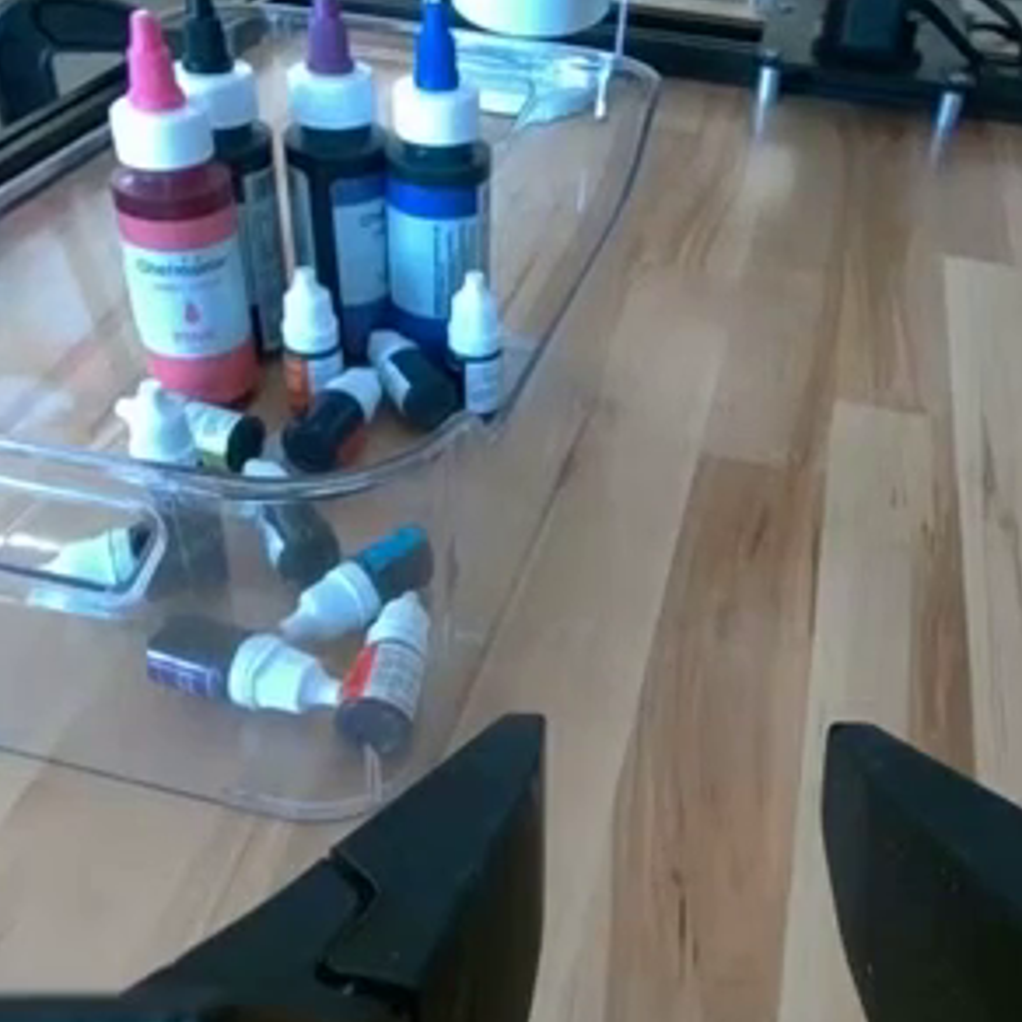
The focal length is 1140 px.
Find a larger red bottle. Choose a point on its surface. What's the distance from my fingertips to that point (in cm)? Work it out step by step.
Where the fingertips would meet: at (707, 779), depth ≈ 11.0 cm
Larger red bottle: at (169, 204), depth ≈ 33.3 cm
Forward = object depth − fingertip depth = 33.3 − 11.0 = 22.3 cm
Right of the fingertips ≈ -13.8 cm
Down from the fingertips ≈ -13.0 cm
Straight-line distance = √(forward² + right² + down²) = √(22.3² + (-13.8)² + (-13.0)²) = 29.3 cm
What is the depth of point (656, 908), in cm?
25.3
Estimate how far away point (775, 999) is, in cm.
23.7
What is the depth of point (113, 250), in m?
0.471
